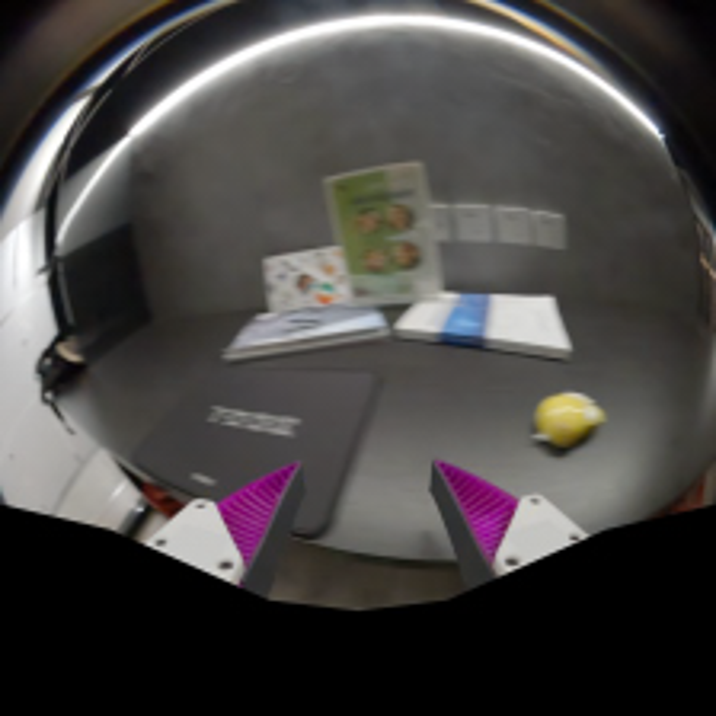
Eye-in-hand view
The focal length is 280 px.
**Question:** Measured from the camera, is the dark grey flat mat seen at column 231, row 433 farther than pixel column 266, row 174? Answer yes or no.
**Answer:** no

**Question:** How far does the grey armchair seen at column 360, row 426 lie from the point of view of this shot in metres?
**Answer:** I don't see any grey armchair in this image.

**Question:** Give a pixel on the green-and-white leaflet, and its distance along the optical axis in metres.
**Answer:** column 381, row 231, 0.554 m

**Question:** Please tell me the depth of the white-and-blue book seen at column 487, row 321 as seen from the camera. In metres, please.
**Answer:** around 0.457 m

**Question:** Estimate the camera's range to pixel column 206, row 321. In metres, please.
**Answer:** around 0.766 m

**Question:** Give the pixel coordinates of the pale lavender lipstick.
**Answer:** I don't see a pale lavender lipstick.

